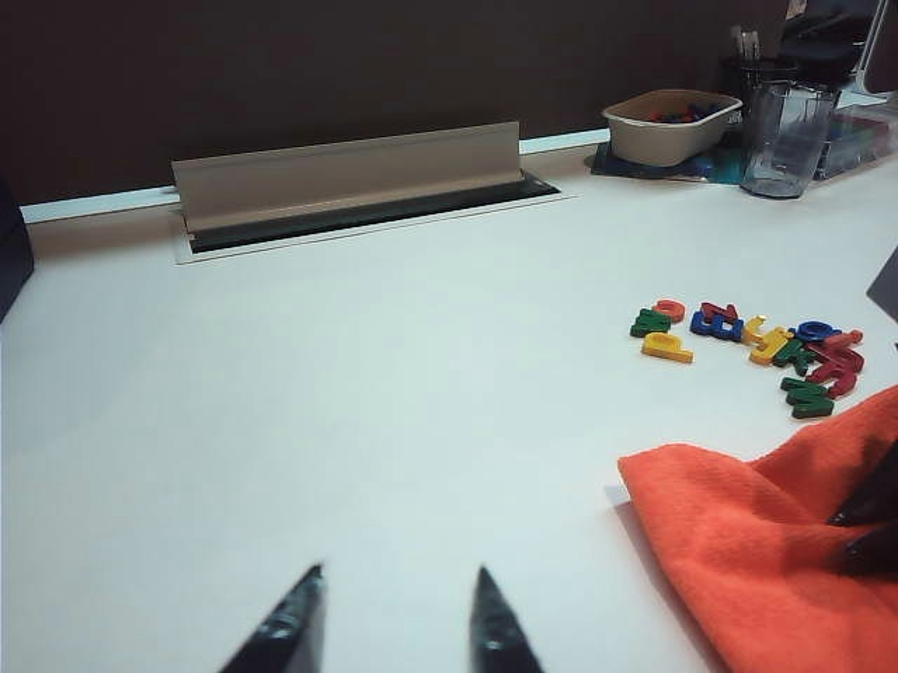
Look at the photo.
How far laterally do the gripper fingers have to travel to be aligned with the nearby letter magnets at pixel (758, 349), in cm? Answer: 19.9 centimeters right to line up with the nearby letter magnets at pixel (758, 349).
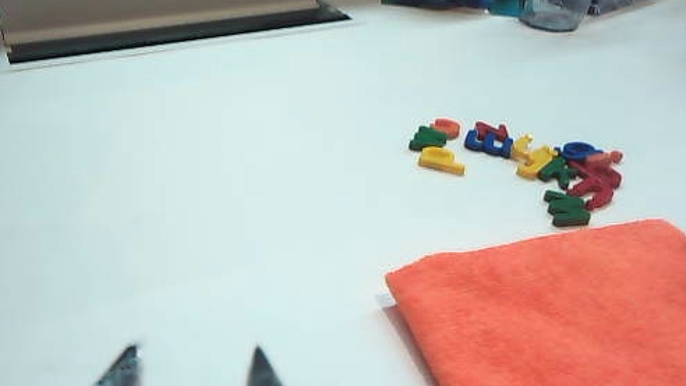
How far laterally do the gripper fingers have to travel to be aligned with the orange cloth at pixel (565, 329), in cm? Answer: 15.4 centimeters right to line up with the orange cloth at pixel (565, 329).
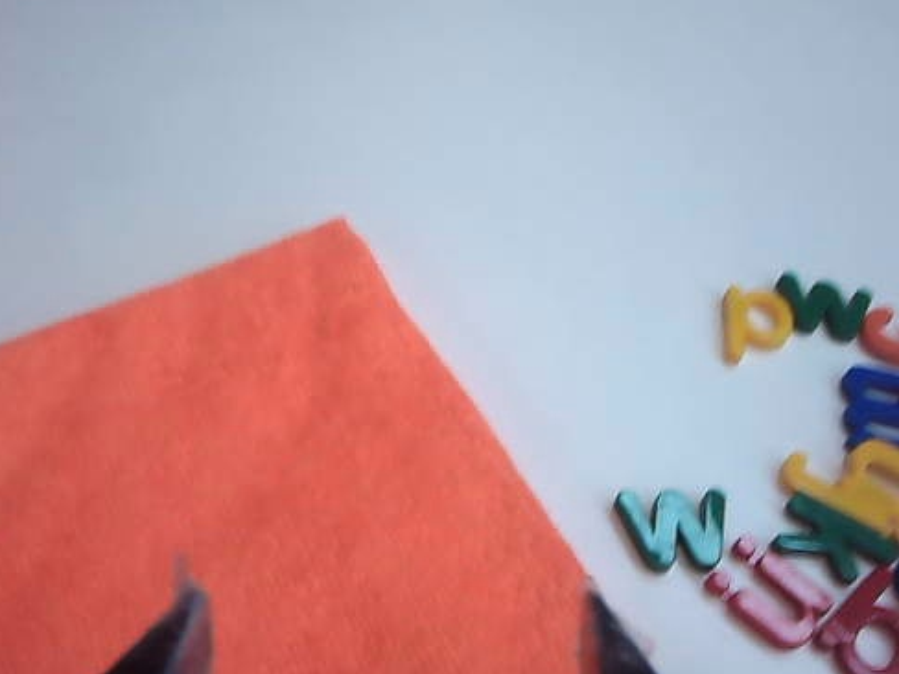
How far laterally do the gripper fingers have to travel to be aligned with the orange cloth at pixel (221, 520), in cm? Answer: 6.0 centimeters left to line up with the orange cloth at pixel (221, 520).
